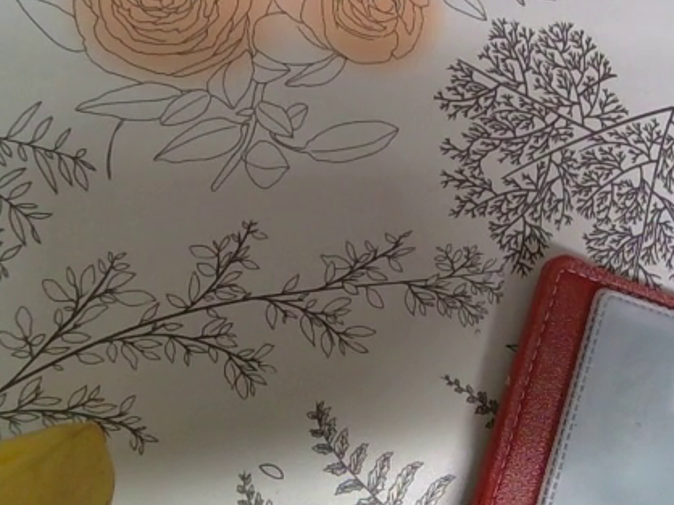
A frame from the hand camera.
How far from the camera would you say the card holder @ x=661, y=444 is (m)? 0.14
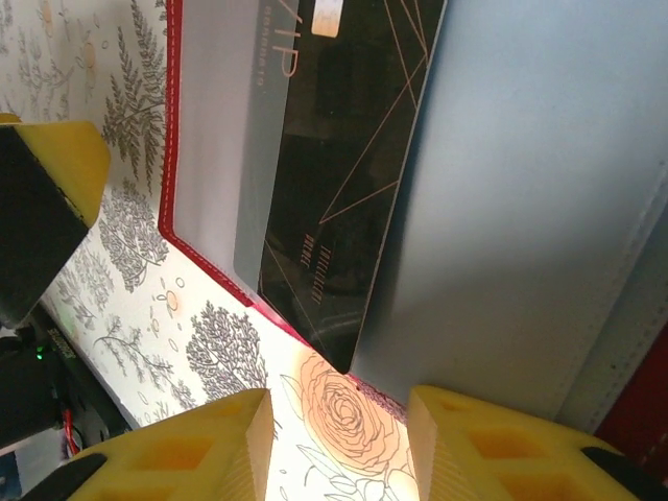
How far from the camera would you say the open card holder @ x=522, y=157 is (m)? 0.07
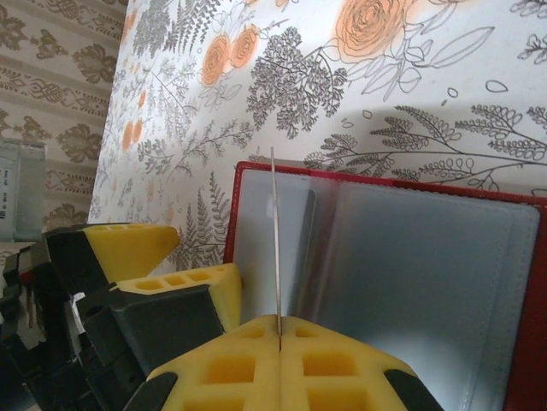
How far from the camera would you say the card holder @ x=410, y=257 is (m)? 0.11
